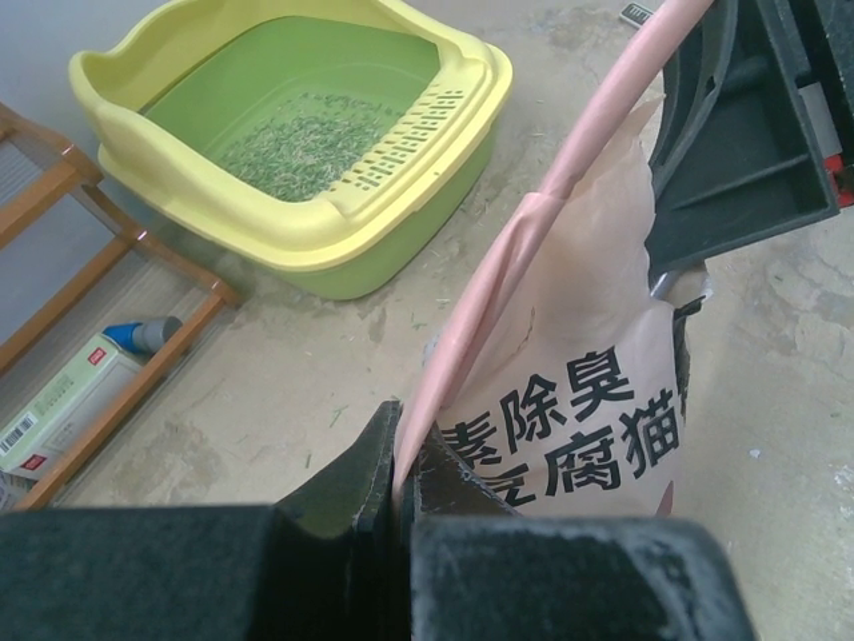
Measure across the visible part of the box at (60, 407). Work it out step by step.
Physical size ≈ 4.3 cm
Edges: (42, 389), (83, 430)
Size in pixels = √((83 - 42)² + (430 - 389)²) = 58 px
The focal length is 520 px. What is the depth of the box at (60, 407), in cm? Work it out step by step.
Depth = focal length × physical size / size in pixels = 520 × 4.3 / 58 = 38.6 cm
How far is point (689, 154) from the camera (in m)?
0.208
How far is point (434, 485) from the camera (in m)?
0.086
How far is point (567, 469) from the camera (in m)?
0.173
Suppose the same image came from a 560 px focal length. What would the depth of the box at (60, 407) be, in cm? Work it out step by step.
Depth = focal length × physical size / size in pixels = 560 × 4.3 / 58 = 41.5 cm
